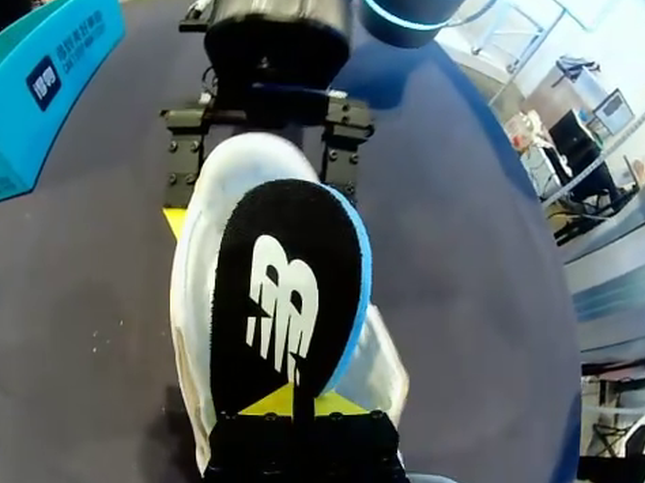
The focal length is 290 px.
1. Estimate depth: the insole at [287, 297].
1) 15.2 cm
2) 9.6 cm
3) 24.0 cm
2) 9.6 cm
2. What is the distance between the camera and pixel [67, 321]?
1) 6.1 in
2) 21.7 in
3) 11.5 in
1) 6.1 in
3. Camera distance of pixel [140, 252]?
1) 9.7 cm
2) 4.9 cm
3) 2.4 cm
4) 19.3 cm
4) 19.3 cm
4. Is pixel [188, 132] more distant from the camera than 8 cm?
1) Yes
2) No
1) Yes
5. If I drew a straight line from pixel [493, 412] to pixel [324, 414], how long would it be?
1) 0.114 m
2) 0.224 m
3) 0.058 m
2) 0.224 m
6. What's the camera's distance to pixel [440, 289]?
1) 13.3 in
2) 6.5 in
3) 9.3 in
3) 9.3 in
